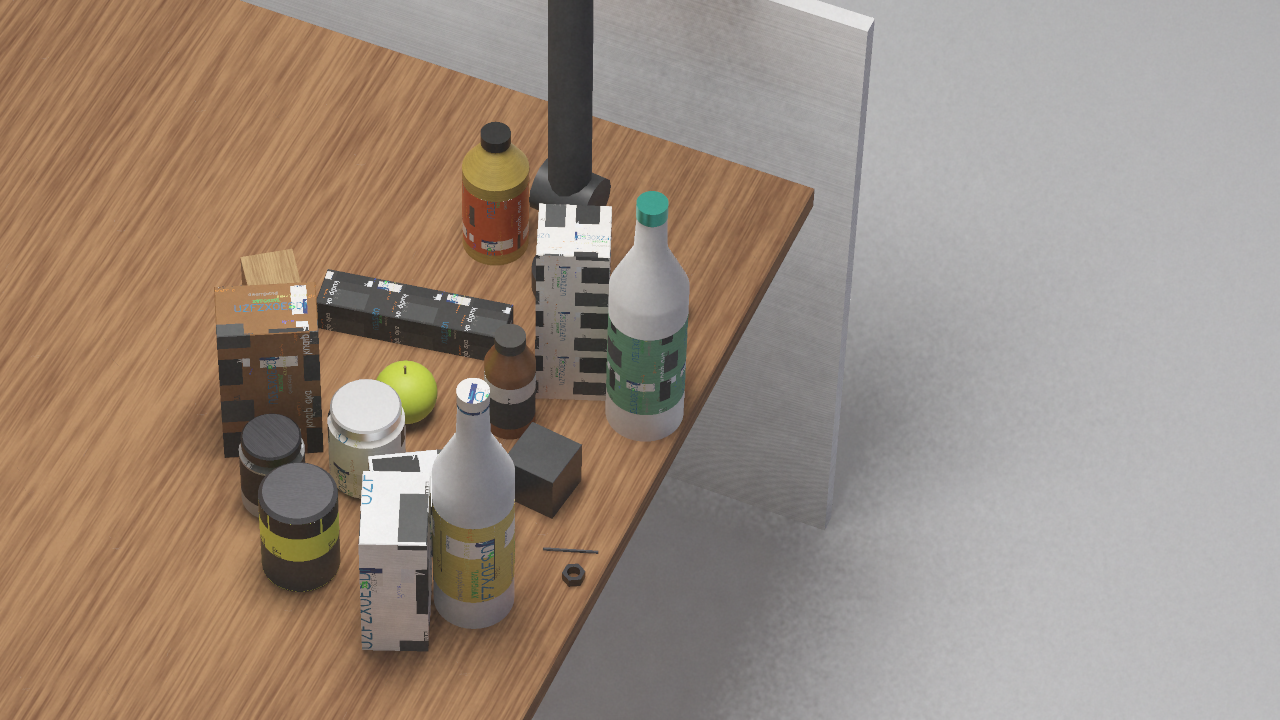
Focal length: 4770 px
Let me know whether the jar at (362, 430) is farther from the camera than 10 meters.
no
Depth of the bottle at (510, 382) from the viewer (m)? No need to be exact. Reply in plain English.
Depth: 4.5 meters.
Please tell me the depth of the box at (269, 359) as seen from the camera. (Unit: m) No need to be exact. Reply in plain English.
Depth: 4.5 meters.
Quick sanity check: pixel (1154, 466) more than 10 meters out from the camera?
no
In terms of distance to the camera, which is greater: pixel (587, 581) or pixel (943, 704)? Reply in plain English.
Pixel (943, 704), by depth.
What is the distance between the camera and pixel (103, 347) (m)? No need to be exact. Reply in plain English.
The camera is 4.7 meters from pixel (103, 347).
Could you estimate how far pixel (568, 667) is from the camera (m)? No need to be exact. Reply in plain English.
Close to 5.3 meters.
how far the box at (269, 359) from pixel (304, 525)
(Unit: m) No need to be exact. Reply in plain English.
0.2 meters
